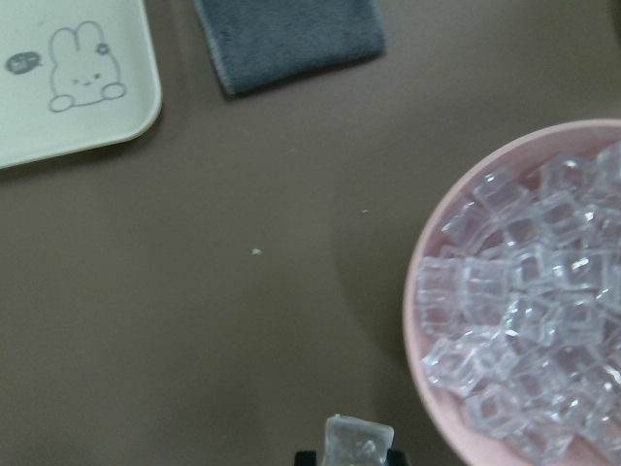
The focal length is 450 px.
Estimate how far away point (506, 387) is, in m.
0.253
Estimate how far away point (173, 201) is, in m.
0.332
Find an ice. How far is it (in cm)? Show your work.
Position in the image: (356, 442)
Endpoints: (325, 439), (390, 445)
Span in pixels = √((390 − 325)² + (445 − 439)²) = 65 px
Actual span ≈ 2.2 cm
Distance = focal length × actual span ÷ span in pixels = 450 × 2.2 ÷ 65 = 15.2 cm
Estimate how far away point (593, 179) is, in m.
0.246
